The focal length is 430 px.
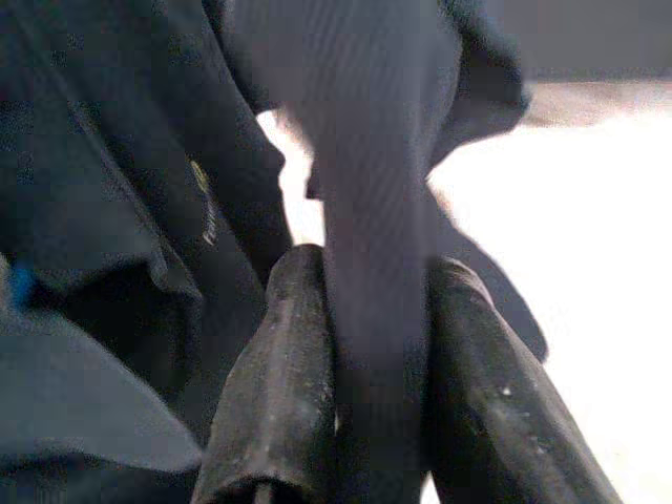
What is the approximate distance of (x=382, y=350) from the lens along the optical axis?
0.207 ft

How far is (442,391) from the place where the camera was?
0.06m

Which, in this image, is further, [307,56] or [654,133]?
[654,133]

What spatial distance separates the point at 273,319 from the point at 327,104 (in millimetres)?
33

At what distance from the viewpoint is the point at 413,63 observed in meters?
0.06

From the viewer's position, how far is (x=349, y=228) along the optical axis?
0.06 m

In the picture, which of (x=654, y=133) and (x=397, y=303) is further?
(x=654, y=133)

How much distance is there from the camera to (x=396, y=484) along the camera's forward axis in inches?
2.51

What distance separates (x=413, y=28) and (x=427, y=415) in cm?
5.6

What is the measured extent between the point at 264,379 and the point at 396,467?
0.083 feet

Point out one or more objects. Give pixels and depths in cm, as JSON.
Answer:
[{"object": "black cloth", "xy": [368, 210], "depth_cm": 6.1}]

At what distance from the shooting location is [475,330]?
62 mm

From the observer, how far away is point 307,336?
0.205ft

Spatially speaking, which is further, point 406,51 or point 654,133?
point 654,133

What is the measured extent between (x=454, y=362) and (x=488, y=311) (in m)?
0.01

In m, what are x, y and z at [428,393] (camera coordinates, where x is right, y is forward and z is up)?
(0.014, 0.065, -0.022)

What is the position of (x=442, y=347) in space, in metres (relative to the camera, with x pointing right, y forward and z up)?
(0.016, 0.064, -0.015)

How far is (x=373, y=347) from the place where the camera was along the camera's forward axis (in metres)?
0.06
